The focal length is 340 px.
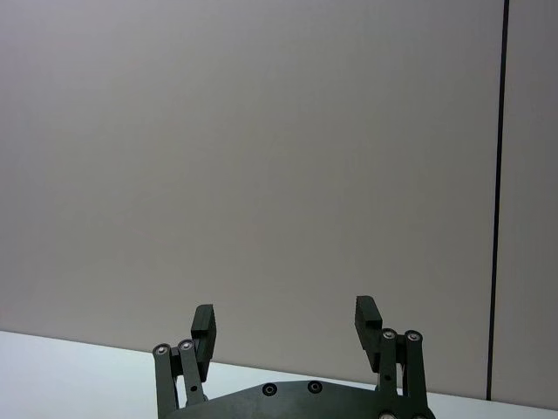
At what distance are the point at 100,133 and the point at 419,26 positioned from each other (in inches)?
17.19

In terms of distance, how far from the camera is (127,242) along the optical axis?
531 millimetres

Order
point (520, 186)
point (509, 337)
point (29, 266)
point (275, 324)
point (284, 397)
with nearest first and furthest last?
point (284, 397) → point (520, 186) → point (509, 337) → point (275, 324) → point (29, 266)

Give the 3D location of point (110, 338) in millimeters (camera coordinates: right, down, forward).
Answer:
(-289, 222, 590)

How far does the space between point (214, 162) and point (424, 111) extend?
258 mm

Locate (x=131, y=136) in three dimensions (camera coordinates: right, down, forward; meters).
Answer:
(-0.207, -0.104, 0.484)

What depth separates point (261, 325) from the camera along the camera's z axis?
484 millimetres

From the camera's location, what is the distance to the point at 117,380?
0.489 m

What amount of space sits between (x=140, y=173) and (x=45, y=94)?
19.5cm

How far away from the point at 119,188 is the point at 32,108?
19.1 cm

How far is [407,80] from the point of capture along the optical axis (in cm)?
35.5

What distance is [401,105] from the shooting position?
36.2 cm

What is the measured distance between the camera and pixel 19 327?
0.667 metres

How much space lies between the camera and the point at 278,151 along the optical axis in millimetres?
420

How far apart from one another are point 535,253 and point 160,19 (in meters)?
0.507

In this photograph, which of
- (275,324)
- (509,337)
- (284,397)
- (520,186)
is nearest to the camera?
(284,397)

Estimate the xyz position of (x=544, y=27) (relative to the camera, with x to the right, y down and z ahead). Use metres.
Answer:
(0.241, -0.165, 0.308)

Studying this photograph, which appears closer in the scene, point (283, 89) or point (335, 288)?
point (283, 89)

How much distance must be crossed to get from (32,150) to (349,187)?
505 millimetres

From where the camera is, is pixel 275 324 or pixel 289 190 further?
pixel 275 324

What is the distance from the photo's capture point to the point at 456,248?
375mm

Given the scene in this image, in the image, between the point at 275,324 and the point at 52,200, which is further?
the point at 52,200

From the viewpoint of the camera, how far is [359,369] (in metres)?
0.447
